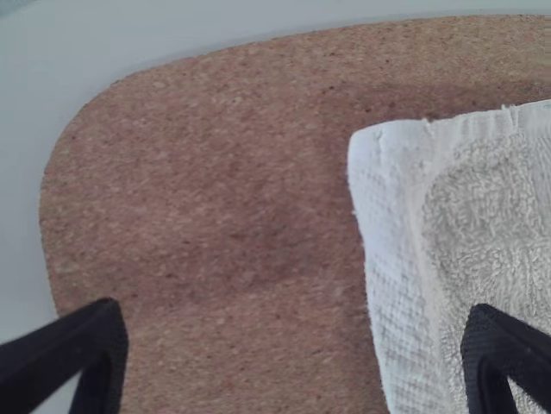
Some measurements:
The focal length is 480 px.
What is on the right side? A white towel
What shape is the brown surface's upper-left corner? It is rounded.
How far away from the viewer does the towel located at [491, 198] sit? Report lengths in mm. about 128 millimetres
How far into the scene is the point at [219, 288], counting from the camera? Report lengths in mm. about 123 millimetres
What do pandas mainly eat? Bamboo
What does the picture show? A white terry cloth lies partly on a speckled brown, cork-like board on a pale grey surface, with dark gripper fingers at the bottom corners.
depth from camera for the point at [3, 180]
Report lengths in mm. about 126 millimetres
